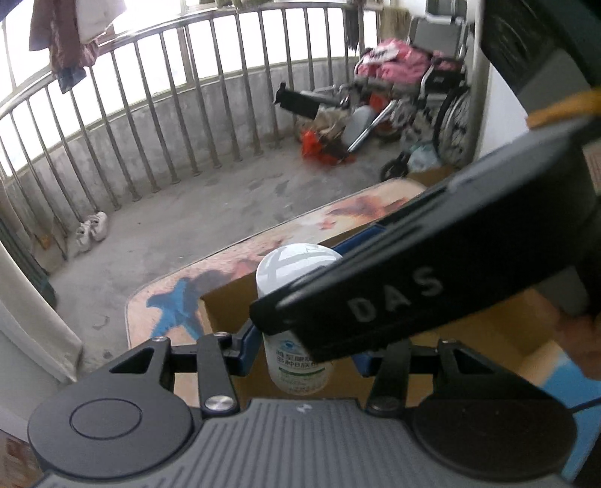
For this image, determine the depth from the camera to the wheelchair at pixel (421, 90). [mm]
1035 millimetres
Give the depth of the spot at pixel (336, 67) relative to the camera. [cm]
166.5 centimetres
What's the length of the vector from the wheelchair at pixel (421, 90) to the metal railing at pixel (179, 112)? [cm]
137.3 centimetres
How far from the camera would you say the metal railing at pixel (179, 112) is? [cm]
143.7 centimetres
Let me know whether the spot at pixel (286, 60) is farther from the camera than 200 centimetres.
nope
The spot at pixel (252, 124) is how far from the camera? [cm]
170.8 centimetres
